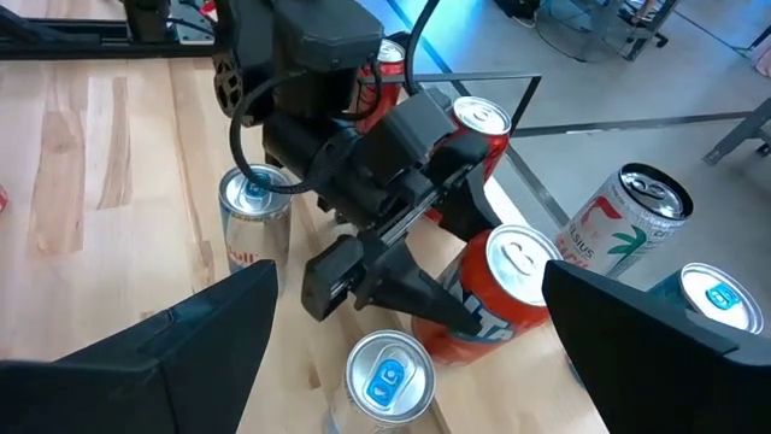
Sorting objects by depth in ascending order, with depth measured from the camera, which comes last, the silver can seen at <639, 209> or the red Coca-Cola can seen at <392, 50>?
[A] the red Coca-Cola can
[B] the silver can
Answer: [A]
If a strip of tape covers one side edge of the picture far enough to hide the silver can seen at <639, 209> but not the red Coca-Cola can seen at <392, 50>, which edge is it on: right or left?
[A] right
[B] left
Answer: [A]
After img = np.fliplr(img), which side of the silver can seen at <639, 209> is the red Coca-Cola can seen at <392, 50> on, left or right?
[A] left
[B] right
Answer: [B]
